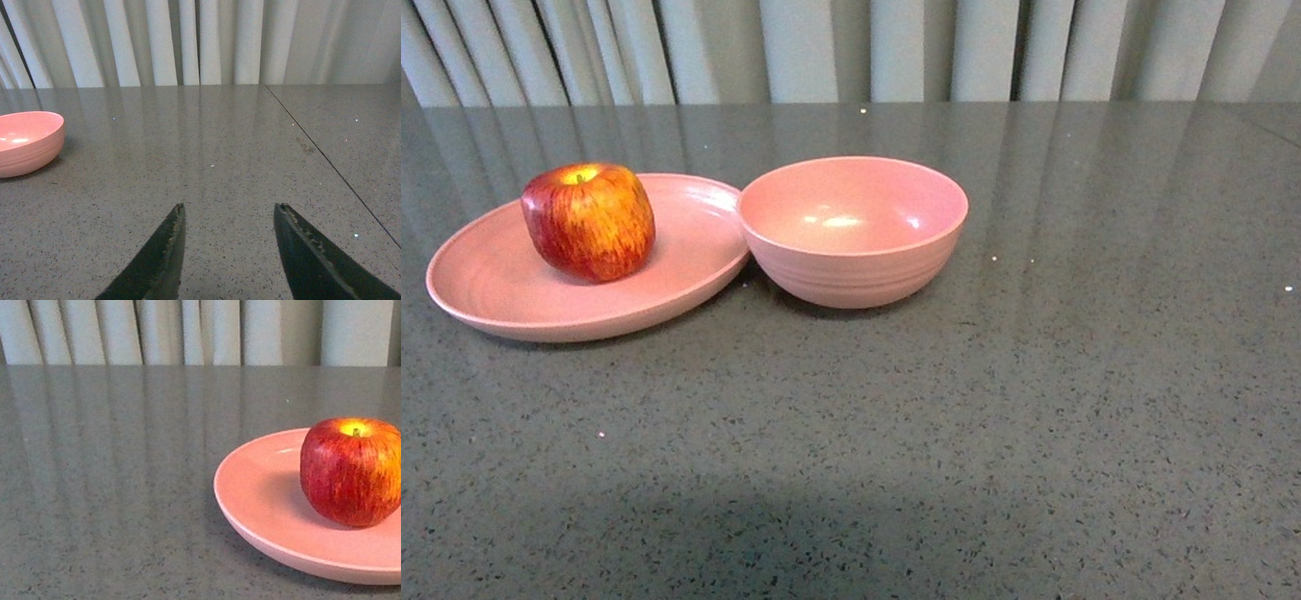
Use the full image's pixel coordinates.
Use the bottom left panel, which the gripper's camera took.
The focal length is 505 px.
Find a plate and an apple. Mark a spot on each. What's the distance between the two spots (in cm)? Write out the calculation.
Plate: pixel (270, 508), depth ≈ 35.2 cm
Apple: pixel (355, 470), depth ≈ 29.5 cm
Difference across the image ≈ 5.2 cm
Depth difference = 35.2 − 29.5 = 5.7 cm
Total distance = √(difference across the image² + depth difference²) = √(5.2² + 5.7²) = 7.7 cm
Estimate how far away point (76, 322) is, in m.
0.680
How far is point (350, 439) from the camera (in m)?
0.302
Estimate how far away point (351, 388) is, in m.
0.628
